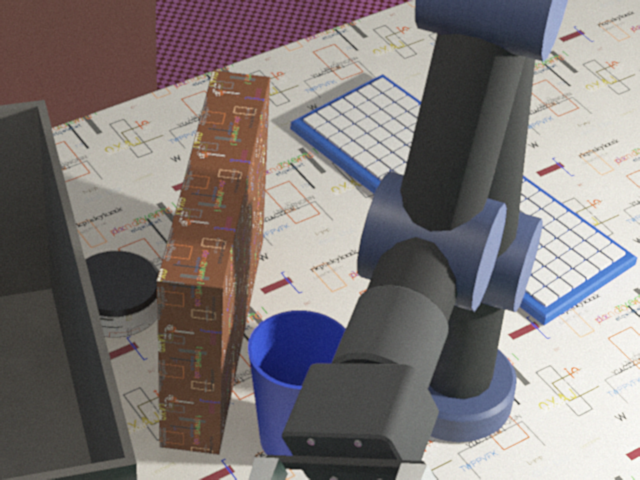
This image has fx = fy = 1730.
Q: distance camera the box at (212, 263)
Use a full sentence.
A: The depth of the box at (212, 263) is 4.4 feet.
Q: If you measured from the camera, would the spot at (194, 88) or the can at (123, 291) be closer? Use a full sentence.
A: Comparing how far the spot at (194, 88) and the can at (123, 291) are from the camera, the nearer is the can at (123, 291).
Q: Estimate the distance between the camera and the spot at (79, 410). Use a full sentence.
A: The distance between the lens and the spot at (79, 410) is 4.9 feet.
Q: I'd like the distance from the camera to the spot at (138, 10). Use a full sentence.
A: The image puts the spot at (138, 10) at a depth of 9.5 feet.
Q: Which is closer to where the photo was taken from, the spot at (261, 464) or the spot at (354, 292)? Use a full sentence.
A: From the camera's viewpoint, the closer of the spot at (261, 464) and the spot at (354, 292) is the spot at (261, 464).
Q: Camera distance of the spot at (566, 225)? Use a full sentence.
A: Along the camera's viewing axis, the spot at (566, 225) is 5.5 feet out.
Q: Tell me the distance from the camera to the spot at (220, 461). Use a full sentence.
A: The estimated depth of the spot at (220, 461) from the camera is 4.8 feet.
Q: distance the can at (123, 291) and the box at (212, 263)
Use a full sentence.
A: The segment joining the can at (123, 291) and the box at (212, 263) has a length of 0.7 feet.
